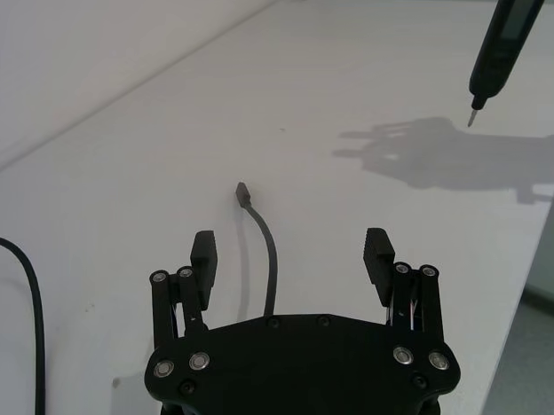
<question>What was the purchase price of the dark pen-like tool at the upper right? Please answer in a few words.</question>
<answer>The photo cannot show that.</answer>
<question>Which one is farther, camera-wise: point <536, 307> or the spot located at <242, 194>?</question>
<answer>Of point <536, 307> and the spot located at <242, 194>, the camera is farther from point <536, 307>.</answer>
<question>What depth would a depth sensor at the camera report for point <385, 33>? I need it in meters.</question>
<answer>The estimated depth of point <385, 33> from the camera is 0.592 m.</answer>
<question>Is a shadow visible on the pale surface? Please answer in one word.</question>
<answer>Yes</answer>
<question>Which is farther from the spot the photo was taken from, point <20, 387> or point <404, 301>?</question>
<answer>Of point <20, 387> and point <404, 301>, the camera is farther from point <20, 387>.</answer>
<question>Any idea how far the spot located at <242, 194> is from point <122, 66>? I need it in meters.</question>
<answer>Point <122, 66> lies at a distance from the spot located at <242, 194> of about 0.339 m.</answer>
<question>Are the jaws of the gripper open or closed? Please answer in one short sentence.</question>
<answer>The jaws of the gripper are open.</answer>
